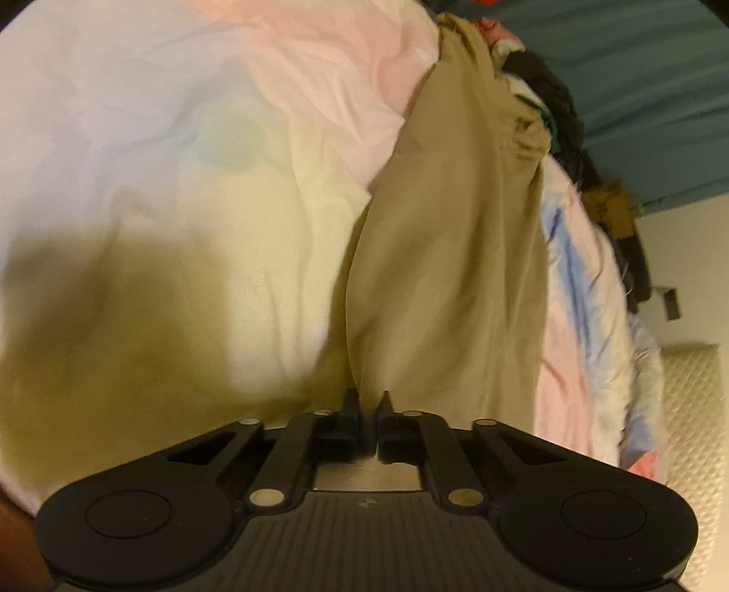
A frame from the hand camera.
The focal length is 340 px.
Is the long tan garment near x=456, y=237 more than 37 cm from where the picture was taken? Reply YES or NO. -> NO
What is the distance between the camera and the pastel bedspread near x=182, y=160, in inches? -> about 5 in
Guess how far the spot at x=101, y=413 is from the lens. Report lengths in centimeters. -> about 9 cm
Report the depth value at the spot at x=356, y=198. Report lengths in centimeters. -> about 19 cm
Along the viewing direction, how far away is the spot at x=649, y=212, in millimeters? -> about 1506 mm
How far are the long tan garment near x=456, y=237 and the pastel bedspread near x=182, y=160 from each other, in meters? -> about 0.17 m
